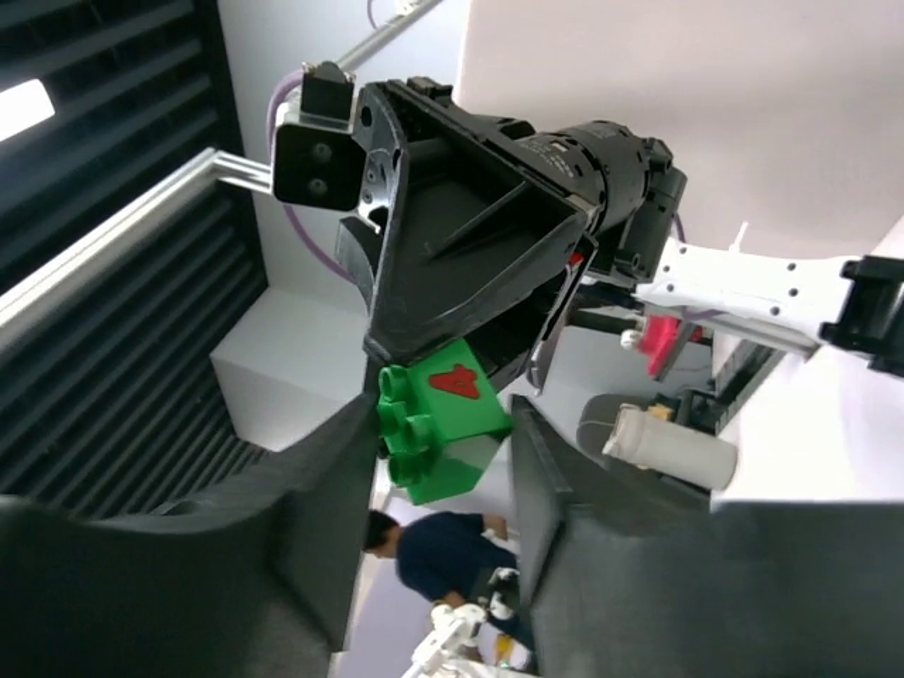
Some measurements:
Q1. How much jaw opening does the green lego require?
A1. about 3.1cm

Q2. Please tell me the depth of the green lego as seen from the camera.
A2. about 13.2cm

